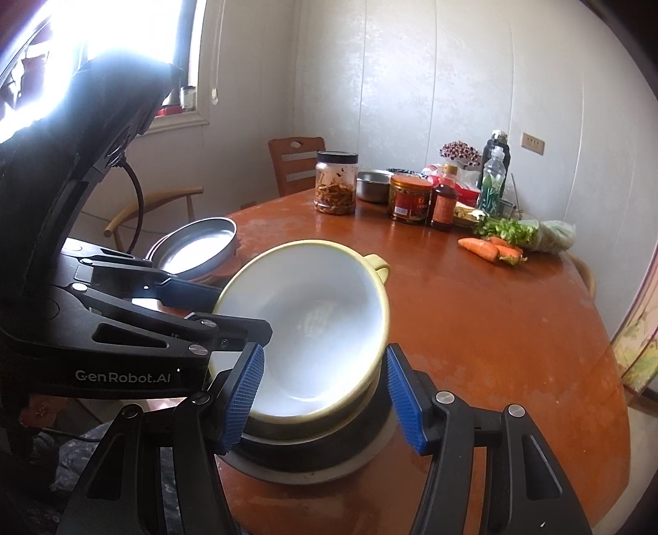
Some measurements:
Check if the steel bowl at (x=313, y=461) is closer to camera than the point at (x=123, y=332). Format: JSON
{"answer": false}
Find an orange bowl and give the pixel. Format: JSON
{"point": null}
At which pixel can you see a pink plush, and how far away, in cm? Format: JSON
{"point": null, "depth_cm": null}
